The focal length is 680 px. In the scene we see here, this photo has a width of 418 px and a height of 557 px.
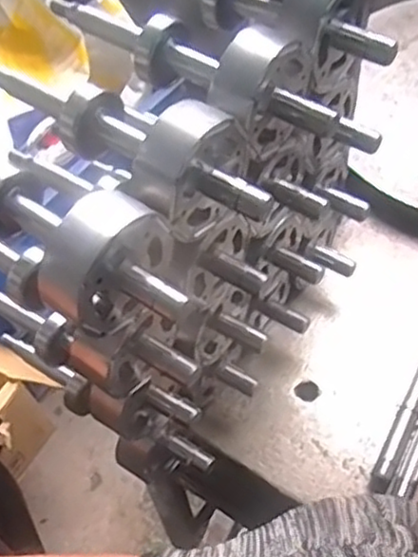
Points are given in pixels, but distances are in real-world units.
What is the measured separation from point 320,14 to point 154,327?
15.5 cm

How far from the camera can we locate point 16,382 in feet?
2.229

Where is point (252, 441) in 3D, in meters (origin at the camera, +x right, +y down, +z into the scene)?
(0.026, 0.099, 0.405)

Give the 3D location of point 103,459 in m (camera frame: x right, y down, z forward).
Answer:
(-0.137, 0.234, 0.866)

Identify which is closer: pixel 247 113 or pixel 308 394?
pixel 247 113

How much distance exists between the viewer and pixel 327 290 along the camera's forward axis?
18.38 inches

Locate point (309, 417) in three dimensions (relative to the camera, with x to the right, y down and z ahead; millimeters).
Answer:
(62, 86, 412)

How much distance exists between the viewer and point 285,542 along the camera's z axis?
22.4 cm

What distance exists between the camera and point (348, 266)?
0.441 meters

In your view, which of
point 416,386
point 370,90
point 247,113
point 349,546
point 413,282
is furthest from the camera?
point 370,90

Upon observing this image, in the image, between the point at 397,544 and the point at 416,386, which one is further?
the point at 416,386

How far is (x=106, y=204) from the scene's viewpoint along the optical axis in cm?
24.9

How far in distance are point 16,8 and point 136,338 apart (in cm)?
75.7

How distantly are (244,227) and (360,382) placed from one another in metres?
0.154

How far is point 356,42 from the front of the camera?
0.316 metres

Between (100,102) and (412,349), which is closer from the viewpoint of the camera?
(100,102)

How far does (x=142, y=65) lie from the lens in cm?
32.3

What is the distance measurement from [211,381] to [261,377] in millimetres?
45

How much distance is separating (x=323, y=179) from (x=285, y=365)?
0.397ft

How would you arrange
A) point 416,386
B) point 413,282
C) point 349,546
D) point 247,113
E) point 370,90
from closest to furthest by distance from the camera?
point 349,546
point 247,113
point 416,386
point 413,282
point 370,90

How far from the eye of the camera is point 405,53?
569 millimetres

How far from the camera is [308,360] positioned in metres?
0.437

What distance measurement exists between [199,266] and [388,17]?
1.316 ft
